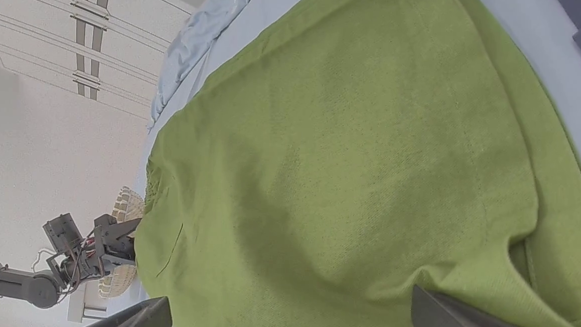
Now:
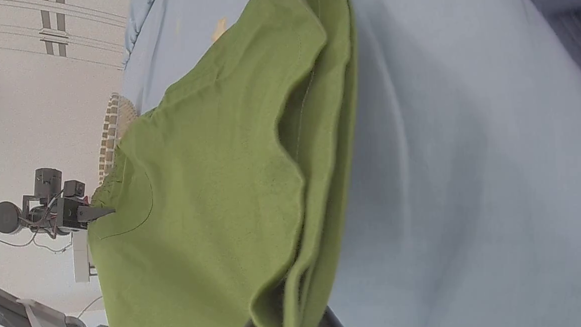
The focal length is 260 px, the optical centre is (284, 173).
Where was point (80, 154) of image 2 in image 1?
[98, 198]
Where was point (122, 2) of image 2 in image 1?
[157, 62]
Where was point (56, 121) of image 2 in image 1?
[78, 161]
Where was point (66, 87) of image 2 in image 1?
[93, 130]
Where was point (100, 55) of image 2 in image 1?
[131, 106]
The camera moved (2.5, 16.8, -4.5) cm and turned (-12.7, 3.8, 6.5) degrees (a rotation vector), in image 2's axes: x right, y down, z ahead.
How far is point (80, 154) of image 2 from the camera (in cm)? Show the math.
Match in image 1: (98, 198)
Lens distortion: too large to triangulate
Estimated depth ≈ 235.0 cm
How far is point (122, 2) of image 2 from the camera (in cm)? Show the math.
Match in image 1: (157, 62)
Lens distortion: too large to triangulate
Estimated depth ≈ 131.6 cm
